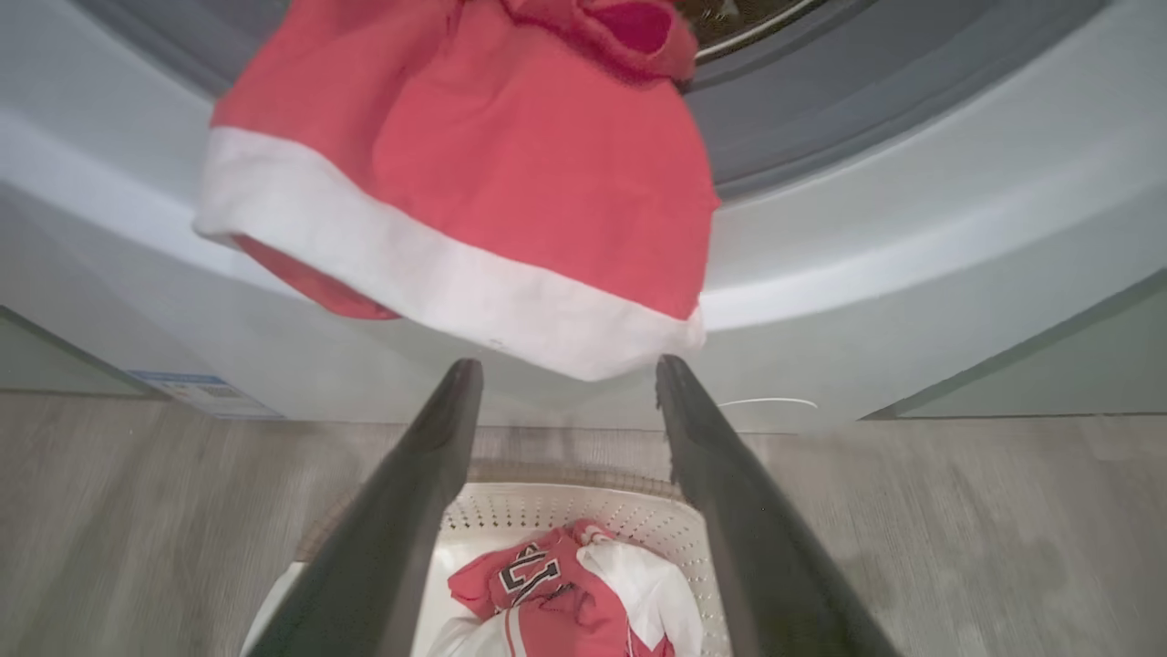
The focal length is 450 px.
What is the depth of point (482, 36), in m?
0.158
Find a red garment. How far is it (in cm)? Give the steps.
Pixel: (459, 181)
Edge pixels: (205, 189), (712, 189)
Apparent span = 712 − 205 = 507 px
True span ≈ 15.6 cm
Depth = focal length × true span ÷ apparent span = 450 × 15.6 ÷ 507 = 13.8 cm
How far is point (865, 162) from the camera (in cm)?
17.4
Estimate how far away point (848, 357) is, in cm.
28.7
